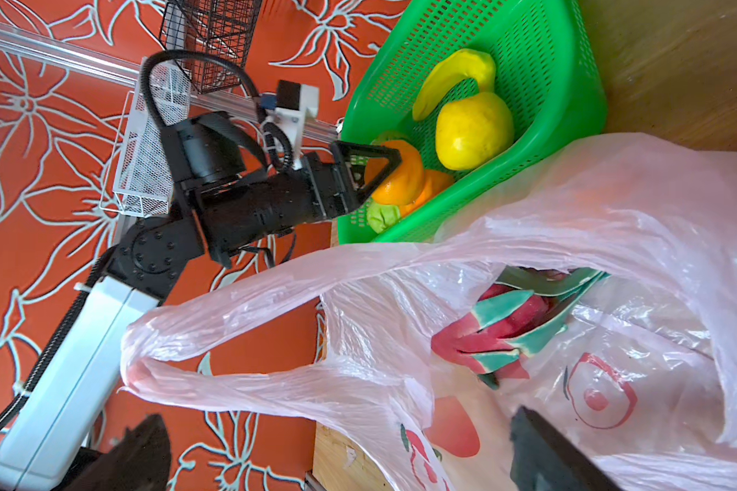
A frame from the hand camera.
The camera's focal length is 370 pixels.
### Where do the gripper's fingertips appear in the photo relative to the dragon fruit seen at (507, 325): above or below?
below

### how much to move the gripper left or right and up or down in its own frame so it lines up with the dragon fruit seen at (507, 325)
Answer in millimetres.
right: 134, then down: 115

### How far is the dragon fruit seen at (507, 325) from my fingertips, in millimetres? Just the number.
240

